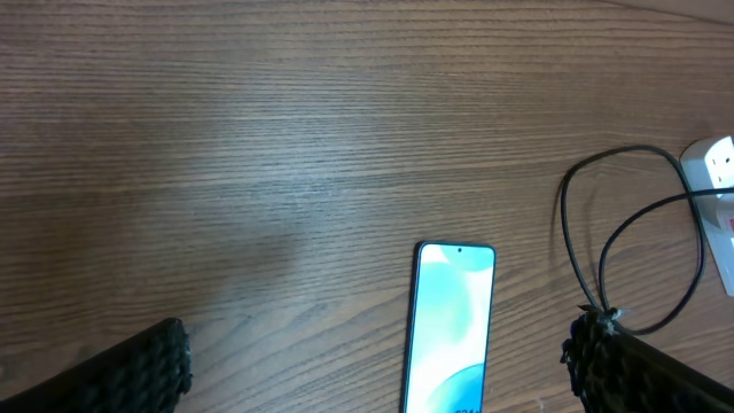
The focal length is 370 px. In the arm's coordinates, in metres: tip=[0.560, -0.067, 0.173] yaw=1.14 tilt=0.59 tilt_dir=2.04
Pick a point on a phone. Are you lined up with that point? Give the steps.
Phone: pixel (447, 343)
Going straight down, the gripper lands at: (267, 254)
Gap right in the image ≈ 0.142 m
Gap up in the image ≈ -0.078 m
Image right, in the arm's axes = (cos(yaw), sin(yaw)) = (cos(1.14), sin(1.14)) = (0.418, 0.909)
Image up, in the arm's axes = (-sin(yaw), cos(yaw)) = (-0.909, 0.418)
Move = gap right × image right + gap up × image up = 0.142 × (0.418, 0.909) + (-0.078) × (-0.909, 0.418) = (0.130, 0.096) m
New position = tip + move = (0.560, -0.067) + (0.130, 0.096) = (0.690, 0.029) m
Length of the move = √(0.130² + 0.096²) = 0.162 m
Lined up (within 0.02 m)? 0.162 ≥ 0.02, so no
